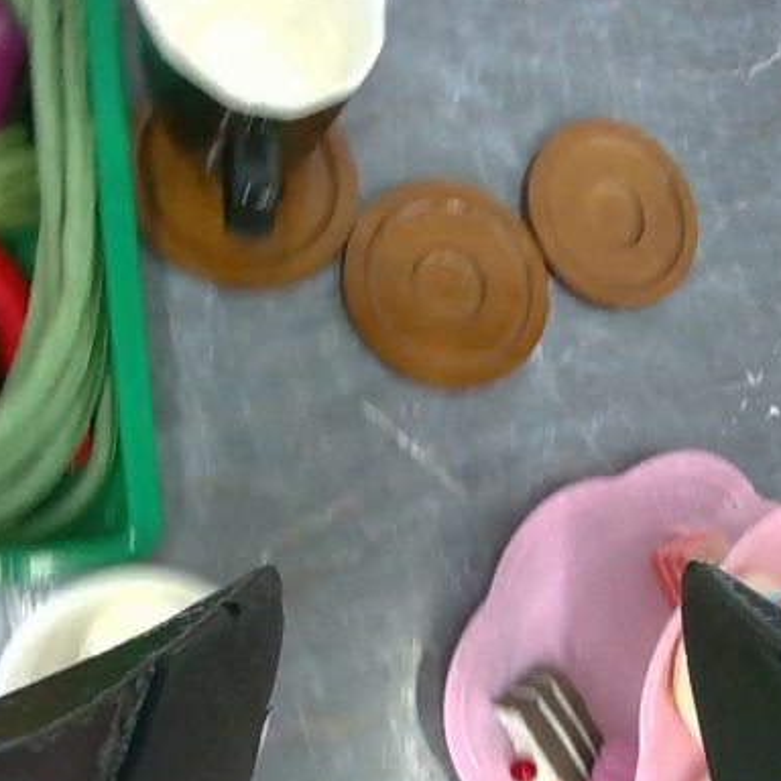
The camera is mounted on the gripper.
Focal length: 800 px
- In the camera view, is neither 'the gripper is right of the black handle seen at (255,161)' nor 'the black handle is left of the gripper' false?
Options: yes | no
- yes
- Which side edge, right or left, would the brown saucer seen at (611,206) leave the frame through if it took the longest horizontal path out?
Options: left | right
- left
